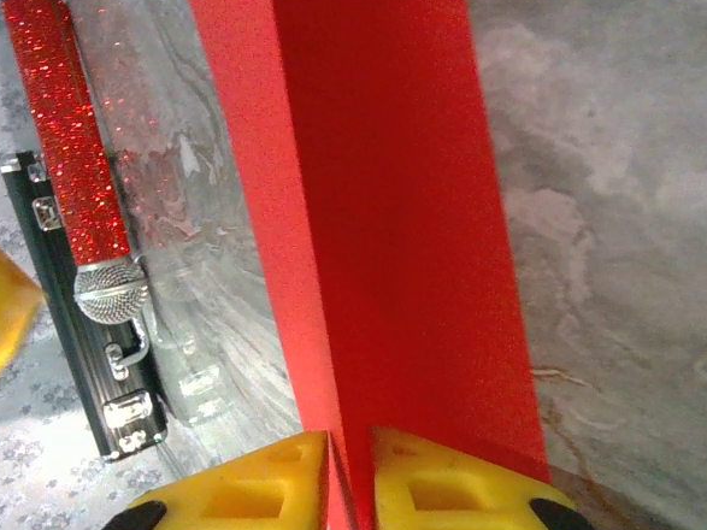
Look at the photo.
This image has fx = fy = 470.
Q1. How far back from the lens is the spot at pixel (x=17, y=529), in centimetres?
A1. 62.1 centimetres

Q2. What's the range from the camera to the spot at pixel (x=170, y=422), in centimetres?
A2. 49.3 centimetres

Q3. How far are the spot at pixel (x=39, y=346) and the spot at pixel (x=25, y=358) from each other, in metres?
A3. 0.022 metres

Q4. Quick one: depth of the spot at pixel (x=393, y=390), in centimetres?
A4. 9.1 centimetres

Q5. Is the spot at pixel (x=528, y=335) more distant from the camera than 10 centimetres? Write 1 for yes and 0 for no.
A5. 0

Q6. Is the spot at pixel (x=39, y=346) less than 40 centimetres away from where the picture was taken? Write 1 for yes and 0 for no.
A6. 0

